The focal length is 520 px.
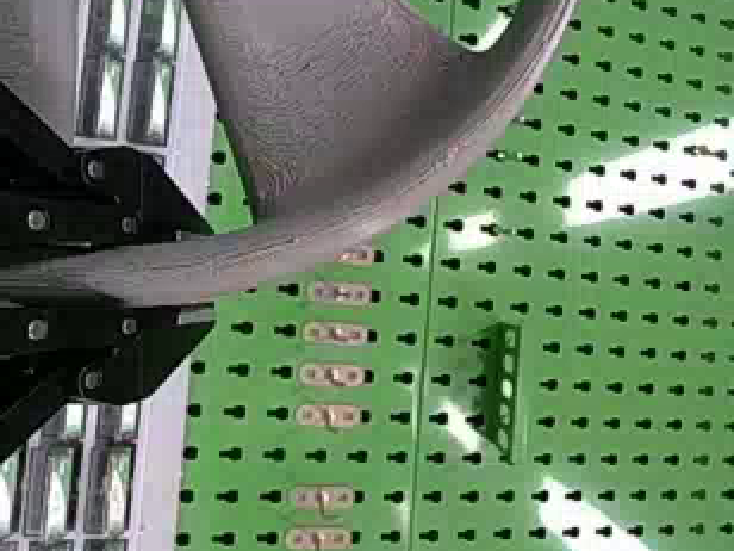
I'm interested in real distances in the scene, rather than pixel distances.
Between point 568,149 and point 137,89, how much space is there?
0.516 m

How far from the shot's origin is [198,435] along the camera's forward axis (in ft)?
2.034

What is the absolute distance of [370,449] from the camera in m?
0.640

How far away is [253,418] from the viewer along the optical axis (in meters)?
0.627

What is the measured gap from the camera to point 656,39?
694mm

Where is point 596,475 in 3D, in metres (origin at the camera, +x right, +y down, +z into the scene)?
(0.314, 0.274, 0.669)

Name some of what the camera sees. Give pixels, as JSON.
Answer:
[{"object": "gray wheel", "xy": [308, 225]}]

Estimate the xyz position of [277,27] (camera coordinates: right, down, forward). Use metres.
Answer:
(-0.026, -0.075, 0.158)

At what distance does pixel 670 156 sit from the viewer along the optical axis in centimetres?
69.3

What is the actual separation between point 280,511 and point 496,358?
32.1 centimetres

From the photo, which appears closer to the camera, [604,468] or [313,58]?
[313,58]

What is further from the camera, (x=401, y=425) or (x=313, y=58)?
(x=401, y=425)

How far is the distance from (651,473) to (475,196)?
45.8 centimetres

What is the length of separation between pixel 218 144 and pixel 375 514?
19.22 inches

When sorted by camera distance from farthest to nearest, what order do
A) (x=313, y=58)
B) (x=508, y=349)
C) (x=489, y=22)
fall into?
(x=489, y=22), (x=508, y=349), (x=313, y=58)

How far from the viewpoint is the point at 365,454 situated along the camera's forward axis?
2.126 feet

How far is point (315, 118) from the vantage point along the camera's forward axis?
16.1cm

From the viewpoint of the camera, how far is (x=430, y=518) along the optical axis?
64.5 cm
